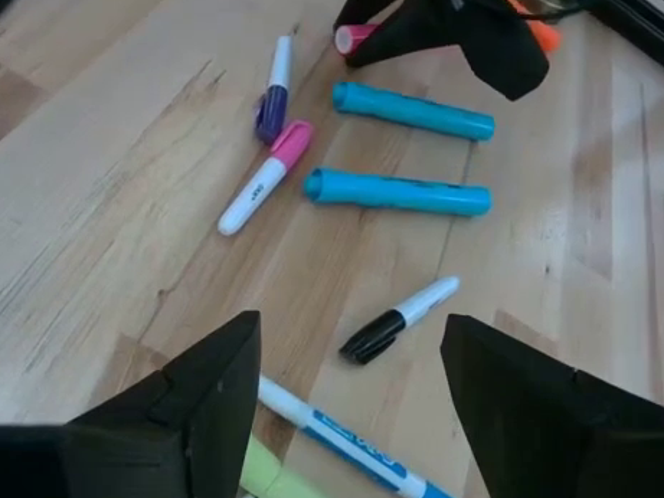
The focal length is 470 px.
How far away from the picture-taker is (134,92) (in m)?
0.240

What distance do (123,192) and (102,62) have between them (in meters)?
0.080

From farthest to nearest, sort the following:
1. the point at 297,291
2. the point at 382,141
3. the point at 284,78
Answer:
the point at 382,141
the point at 284,78
the point at 297,291

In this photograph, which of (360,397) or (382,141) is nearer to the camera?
(360,397)

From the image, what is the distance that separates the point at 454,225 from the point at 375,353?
111 millimetres

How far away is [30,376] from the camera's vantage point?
6.57 inches

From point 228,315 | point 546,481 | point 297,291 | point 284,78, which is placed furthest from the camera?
point 284,78

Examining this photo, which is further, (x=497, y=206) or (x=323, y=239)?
(x=497, y=206)

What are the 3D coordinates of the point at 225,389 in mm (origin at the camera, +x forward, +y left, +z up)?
(74, 17, -23)

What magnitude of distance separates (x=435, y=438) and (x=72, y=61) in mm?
262

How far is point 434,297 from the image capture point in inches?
9.90

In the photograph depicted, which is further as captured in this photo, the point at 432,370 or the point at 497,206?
the point at 497,206

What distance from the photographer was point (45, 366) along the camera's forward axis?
0.170 meters

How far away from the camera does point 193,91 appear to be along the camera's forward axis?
0.842 feet

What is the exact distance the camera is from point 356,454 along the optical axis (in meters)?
0.197

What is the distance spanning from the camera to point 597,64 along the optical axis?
490 millimetres

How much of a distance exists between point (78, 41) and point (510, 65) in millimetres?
228

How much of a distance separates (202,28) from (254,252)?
0.152 m

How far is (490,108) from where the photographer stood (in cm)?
37.0

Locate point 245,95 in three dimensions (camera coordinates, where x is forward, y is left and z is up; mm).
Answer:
(271, 51, 90)

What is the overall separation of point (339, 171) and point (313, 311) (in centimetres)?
7.9

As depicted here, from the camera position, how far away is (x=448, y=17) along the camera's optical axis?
0.255m

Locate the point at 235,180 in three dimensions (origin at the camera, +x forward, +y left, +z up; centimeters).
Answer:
(24.2, 5.1, 3.6)
